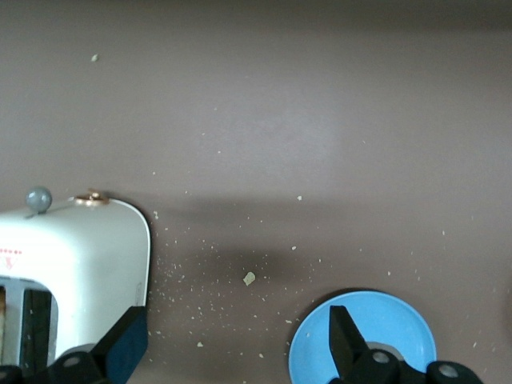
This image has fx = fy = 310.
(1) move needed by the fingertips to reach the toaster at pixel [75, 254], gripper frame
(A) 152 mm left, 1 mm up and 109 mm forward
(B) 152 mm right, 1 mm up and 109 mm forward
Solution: A
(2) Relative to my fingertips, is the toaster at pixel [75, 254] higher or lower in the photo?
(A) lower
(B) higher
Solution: B
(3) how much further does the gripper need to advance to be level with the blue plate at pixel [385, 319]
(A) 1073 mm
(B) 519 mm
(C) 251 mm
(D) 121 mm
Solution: C
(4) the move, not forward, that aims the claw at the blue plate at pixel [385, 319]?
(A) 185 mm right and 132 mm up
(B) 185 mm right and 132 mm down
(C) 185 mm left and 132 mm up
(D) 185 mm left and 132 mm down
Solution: B
